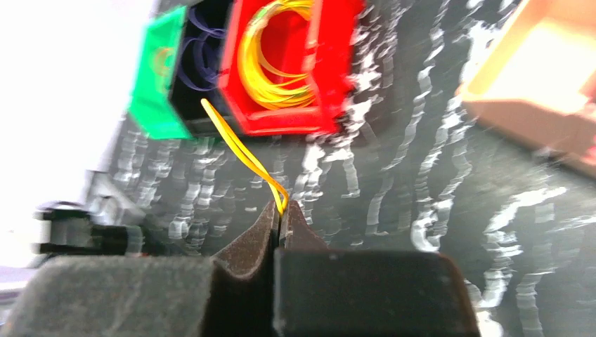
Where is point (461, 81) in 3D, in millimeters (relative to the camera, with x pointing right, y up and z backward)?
(136, 75, -252)

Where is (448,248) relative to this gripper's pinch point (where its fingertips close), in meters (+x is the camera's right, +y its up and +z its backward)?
(0.124, -0.042, -0.085)

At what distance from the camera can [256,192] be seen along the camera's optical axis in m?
0.378

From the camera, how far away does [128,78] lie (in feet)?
2.350

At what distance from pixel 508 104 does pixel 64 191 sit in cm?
84.0

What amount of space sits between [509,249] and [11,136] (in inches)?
32.58

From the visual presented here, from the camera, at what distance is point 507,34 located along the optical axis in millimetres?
202

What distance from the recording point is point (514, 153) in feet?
0.718

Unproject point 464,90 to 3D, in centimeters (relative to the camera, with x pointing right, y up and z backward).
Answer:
(11.4, 5.6, -20.8)

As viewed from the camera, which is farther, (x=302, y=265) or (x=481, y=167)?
(x=481, y=167)

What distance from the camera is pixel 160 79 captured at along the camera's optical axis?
50.0 cm

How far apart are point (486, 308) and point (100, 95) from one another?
79.7 cm

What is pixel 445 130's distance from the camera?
0.829 feet

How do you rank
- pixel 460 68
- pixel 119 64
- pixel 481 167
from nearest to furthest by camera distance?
pixel 481 167
pixel 460 68
pixel 119 64

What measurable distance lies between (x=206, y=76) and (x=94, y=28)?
0.414 metres

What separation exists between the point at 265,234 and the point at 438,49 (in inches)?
9.98

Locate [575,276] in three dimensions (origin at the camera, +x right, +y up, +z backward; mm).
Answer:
(172, -65, -187)

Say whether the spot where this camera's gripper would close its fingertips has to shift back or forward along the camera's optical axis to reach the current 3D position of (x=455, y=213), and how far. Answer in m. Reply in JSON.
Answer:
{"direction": "forward", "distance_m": 0.087}

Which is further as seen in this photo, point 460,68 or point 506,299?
point 460,68

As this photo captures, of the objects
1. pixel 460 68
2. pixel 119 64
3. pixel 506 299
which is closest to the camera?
pixel 506 299

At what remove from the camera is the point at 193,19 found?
0.409 metres

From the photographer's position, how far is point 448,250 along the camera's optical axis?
0.234 meters

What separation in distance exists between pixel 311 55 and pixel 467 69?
0.130 m

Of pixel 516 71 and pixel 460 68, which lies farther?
pixel 460 68

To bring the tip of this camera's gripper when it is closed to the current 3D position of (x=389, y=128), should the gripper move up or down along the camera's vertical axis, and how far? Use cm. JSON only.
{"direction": "up", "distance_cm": 5.8}

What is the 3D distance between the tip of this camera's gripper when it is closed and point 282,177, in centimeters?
20.6

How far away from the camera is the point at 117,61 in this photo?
0.691 meters
